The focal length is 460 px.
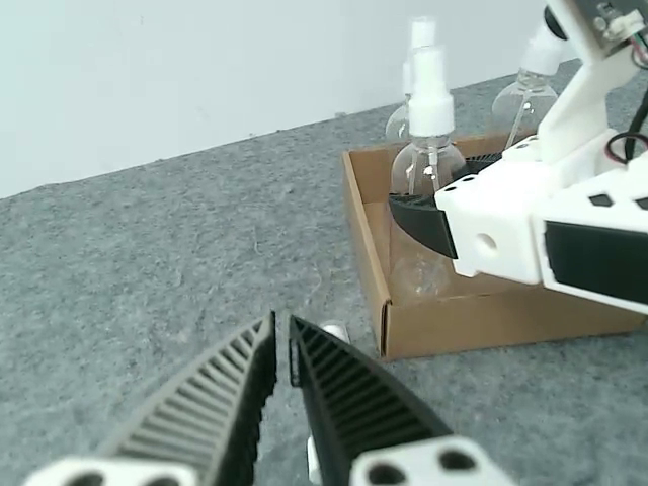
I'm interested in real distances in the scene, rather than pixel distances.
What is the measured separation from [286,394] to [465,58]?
1.276 ft

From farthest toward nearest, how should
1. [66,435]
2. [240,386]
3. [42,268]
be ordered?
[42,268] → [66,435] → [240,386]

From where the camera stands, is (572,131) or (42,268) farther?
(42,268)

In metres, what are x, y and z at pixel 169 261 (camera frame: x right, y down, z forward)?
(-0.104, 0.010, 0.308)

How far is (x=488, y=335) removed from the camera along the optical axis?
228 mm

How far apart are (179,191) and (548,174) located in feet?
0.934

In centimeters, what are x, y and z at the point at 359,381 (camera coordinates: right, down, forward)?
(0.8, 3.0, 10.1)

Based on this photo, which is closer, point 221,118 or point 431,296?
point 431,296

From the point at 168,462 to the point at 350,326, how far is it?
0.609ft

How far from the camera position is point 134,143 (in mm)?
408

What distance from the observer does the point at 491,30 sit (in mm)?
452

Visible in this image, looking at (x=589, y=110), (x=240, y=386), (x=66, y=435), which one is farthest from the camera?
(x=66, y=435)

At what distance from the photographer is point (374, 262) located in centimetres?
22.7

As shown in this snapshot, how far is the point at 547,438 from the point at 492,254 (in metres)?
0.103

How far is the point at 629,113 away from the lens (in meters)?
0.400

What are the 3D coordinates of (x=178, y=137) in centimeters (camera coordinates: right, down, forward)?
(-13.1, -10.1, 41.7)

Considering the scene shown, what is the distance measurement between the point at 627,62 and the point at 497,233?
0.071 metres

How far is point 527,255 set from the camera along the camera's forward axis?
0.488ft

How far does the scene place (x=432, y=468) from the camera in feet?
0.230

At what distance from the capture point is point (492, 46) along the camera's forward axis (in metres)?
0.462

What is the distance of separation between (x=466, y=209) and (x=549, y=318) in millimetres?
97

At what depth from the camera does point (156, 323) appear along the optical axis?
272 mm

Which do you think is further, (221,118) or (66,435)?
(221,118)
